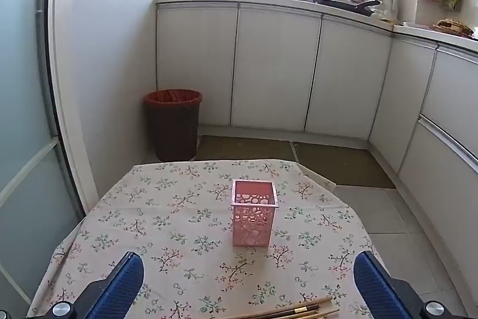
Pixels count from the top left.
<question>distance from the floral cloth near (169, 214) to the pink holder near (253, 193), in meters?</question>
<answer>0.186 meters</answer>
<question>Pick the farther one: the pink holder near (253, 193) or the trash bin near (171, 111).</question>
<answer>the trash bin</answer>
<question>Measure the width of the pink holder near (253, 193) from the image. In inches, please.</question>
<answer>2.7 inches</answer>
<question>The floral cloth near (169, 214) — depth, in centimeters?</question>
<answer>52.4 centimeters</answer>
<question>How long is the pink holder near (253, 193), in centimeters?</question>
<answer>11.9 centimeters</answer>
